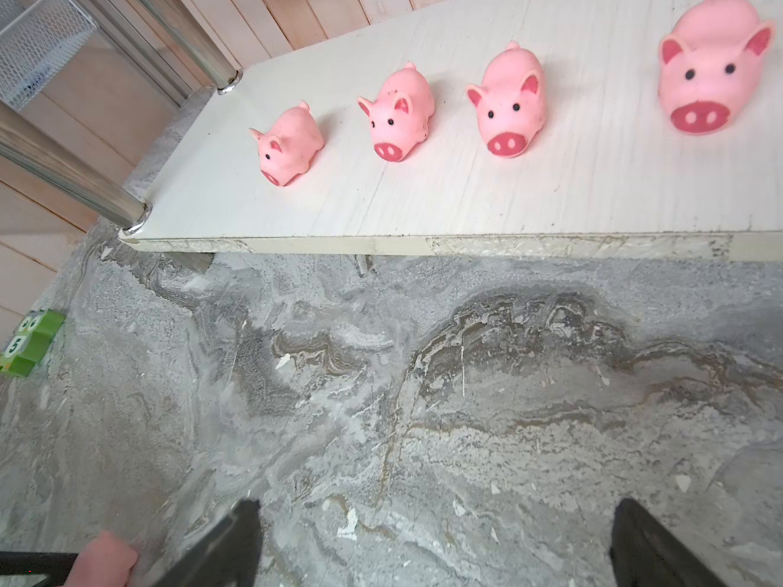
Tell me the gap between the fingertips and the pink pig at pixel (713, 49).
16.7 cm.

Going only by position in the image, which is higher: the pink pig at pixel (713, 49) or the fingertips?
The pink pig at pixel (713, 49).

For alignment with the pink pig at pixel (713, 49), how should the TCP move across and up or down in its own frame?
Right: 9.4 cm / up: 9.8 cm.

